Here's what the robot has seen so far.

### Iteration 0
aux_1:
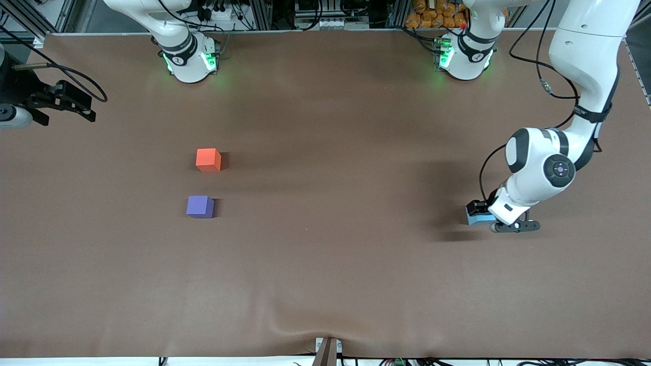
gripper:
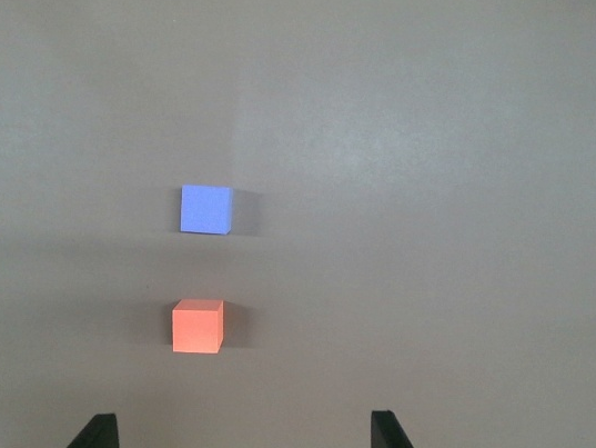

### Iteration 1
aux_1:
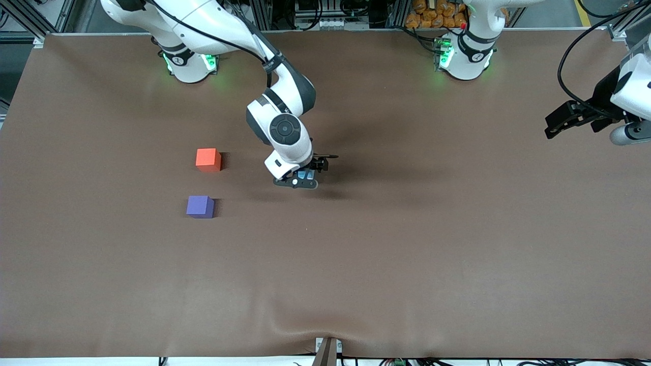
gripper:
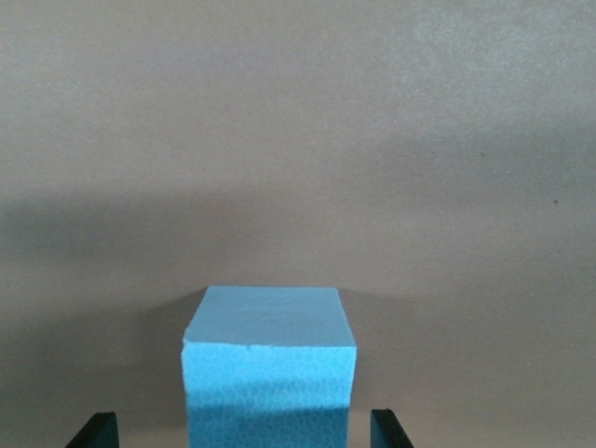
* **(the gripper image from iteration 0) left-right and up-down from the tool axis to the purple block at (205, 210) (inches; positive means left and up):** (3, 3)
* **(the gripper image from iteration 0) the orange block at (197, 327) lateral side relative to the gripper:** left
